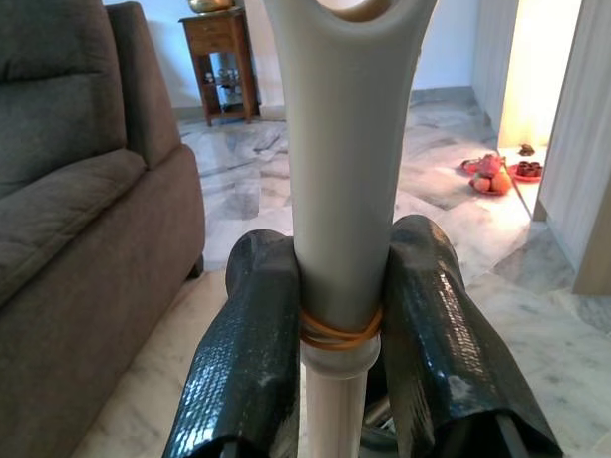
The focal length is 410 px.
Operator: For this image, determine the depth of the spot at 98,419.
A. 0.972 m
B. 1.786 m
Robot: A. 0.972 m
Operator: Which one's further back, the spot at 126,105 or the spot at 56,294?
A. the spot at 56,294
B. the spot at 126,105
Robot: B. the spot at 126,105
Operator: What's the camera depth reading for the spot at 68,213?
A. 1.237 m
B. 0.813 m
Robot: B. 0.813 m
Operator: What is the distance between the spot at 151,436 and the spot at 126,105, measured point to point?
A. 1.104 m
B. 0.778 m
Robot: B. 0.778 m
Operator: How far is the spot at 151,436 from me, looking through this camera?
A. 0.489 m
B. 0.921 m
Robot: B. 0.921 m
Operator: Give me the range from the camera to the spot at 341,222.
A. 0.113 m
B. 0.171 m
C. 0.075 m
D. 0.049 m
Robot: C. 0.075 m
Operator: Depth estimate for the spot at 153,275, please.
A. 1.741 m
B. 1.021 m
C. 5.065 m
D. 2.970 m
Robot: B. 1.021 m
